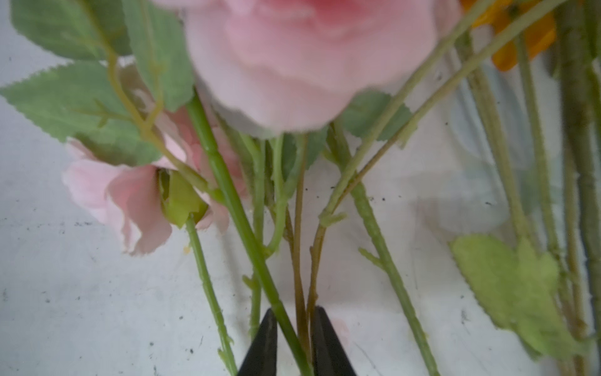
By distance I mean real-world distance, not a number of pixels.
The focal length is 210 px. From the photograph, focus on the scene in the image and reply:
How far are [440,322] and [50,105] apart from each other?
0.187 metres

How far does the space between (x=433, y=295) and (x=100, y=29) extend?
6.55 inches

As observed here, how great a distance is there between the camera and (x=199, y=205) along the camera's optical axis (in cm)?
8.6

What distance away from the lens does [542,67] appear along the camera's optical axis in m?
0.105

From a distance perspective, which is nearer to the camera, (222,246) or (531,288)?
(531,288)

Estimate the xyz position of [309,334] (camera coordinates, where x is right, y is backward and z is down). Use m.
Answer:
(0.007, -0.105, 0.063)

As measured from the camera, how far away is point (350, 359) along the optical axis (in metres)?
0.114

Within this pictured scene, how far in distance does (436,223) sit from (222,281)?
11.9 cm

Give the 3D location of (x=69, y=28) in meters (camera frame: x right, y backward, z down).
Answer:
(-0.064, -0.060, -0.046)

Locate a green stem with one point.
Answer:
[243,234]

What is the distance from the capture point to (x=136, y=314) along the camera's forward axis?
0.121 m

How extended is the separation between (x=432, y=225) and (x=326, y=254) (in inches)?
2.25

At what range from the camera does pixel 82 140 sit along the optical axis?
7.5 cm

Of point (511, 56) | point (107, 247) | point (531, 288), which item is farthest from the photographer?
point (107, 247)

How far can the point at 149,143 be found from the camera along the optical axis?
0.233 ft

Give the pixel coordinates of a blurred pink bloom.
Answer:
(309, 55)

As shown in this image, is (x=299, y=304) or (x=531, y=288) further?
(x=299, y=304)

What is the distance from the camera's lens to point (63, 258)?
0.404 feet

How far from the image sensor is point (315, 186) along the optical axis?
0.372 feet
